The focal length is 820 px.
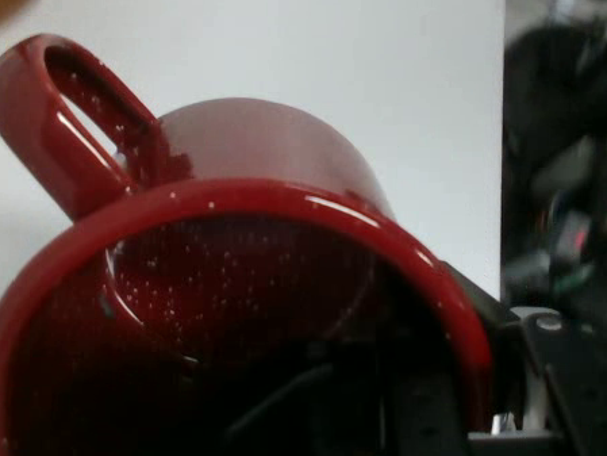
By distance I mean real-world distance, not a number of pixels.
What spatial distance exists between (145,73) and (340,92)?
0.333 feet

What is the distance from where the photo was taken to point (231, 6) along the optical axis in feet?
1.418

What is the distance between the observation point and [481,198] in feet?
1.401

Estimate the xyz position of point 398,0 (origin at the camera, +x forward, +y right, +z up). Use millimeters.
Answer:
(447, 52, 125)

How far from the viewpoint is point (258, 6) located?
0.435m

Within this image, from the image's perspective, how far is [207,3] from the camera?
1.412ft

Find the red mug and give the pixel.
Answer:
(222, 292)

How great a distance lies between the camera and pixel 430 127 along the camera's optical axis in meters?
0.432

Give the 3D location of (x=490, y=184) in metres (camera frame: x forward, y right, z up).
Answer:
(0.428, 0.097, 0.023)

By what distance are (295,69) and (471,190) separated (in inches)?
4.40

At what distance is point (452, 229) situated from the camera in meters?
0.422

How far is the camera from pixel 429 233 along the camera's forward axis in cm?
41.8

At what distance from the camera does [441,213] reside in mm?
423

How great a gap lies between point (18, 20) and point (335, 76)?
16.4 cm

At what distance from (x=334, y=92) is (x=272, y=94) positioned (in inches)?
1.31
